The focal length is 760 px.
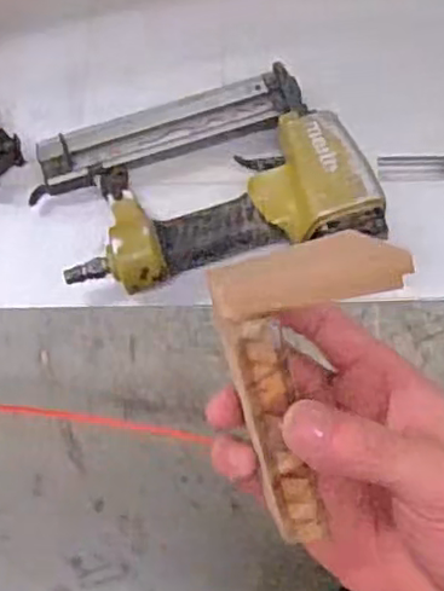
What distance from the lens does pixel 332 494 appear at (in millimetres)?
309

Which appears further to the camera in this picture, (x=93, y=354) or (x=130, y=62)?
(x=93, y=354)

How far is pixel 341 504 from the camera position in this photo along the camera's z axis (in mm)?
308

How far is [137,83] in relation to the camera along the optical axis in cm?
64.6

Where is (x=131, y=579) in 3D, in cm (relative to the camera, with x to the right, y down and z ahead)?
(-15.1, 47.5, 132.3)

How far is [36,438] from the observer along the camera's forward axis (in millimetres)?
1374

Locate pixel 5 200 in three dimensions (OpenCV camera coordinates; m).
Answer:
(-0.169, -0.075, 0.598)

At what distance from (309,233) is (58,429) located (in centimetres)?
96.3

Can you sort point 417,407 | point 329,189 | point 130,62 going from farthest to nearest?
point 130,62 → point 329,189 → point 417,407

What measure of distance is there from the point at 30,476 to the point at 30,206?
0.877 m

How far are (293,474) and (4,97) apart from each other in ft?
1.529

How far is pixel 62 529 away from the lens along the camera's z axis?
53.07 inches

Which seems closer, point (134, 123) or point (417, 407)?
point (417, 407)

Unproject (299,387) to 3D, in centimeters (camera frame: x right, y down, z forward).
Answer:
(3.3, 3.8, 32.4)

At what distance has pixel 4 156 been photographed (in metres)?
0.596

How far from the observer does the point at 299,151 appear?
55.1 centimetres

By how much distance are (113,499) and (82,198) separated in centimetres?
87.0

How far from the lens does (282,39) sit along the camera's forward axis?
2.198 feet

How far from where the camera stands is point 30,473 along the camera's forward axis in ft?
4.474

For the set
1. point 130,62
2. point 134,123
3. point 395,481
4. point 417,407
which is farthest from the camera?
point 130,62

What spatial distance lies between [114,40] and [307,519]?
501 millimetres

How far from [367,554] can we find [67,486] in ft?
3.700

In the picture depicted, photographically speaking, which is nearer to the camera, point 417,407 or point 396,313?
point 417,407
